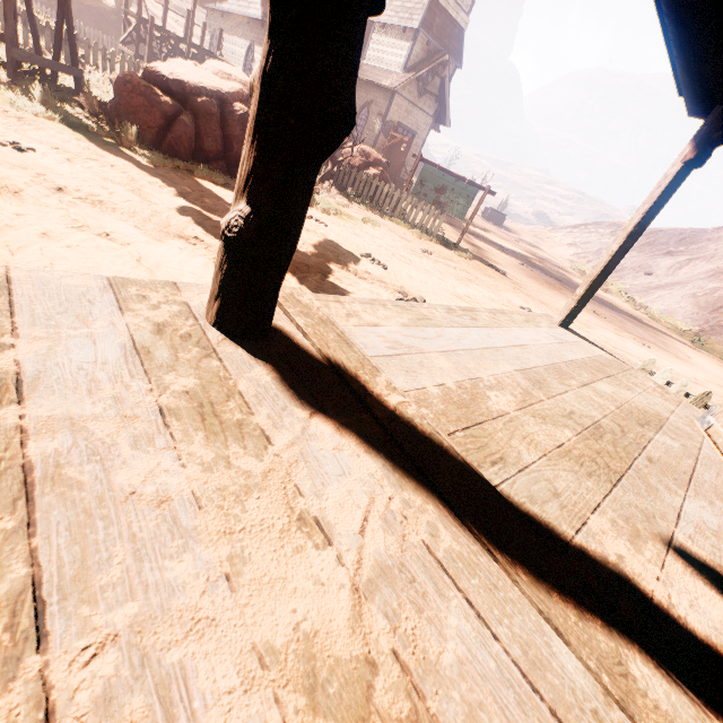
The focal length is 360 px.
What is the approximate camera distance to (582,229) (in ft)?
188

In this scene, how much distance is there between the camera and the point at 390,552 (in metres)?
0.96

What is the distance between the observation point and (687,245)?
44375 millimetres

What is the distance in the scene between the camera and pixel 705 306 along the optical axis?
92.6 ft

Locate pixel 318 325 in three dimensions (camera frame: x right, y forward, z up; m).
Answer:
(-0.22, 1.81, 0.18)

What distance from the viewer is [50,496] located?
29.2 inches

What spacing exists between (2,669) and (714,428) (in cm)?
435

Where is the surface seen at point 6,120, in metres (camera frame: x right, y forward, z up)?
(-5.33, 5.43, 3.62)

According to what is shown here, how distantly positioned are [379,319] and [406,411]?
926mm

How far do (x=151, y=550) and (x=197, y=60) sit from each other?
78.7 feet

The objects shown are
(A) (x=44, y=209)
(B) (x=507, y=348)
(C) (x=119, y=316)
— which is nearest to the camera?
(C) (x=119, y=316)

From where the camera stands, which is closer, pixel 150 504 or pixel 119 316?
pixel 150 504

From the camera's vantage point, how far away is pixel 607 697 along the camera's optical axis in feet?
2.87

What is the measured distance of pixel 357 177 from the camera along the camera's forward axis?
45.3 ft

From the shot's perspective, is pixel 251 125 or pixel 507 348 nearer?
pixel 251 125

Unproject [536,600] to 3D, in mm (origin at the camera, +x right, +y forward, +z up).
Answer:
(487, 1008, -666)

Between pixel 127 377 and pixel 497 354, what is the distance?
7.65ft

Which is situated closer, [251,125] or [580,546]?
[251,125]

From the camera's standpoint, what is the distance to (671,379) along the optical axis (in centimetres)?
1000

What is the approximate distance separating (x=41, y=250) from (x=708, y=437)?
19.5 feet

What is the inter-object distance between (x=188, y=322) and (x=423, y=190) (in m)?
14.4

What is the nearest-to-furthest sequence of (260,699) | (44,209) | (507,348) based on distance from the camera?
(260,699), (507,348), (44,209)

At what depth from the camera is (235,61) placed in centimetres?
2228
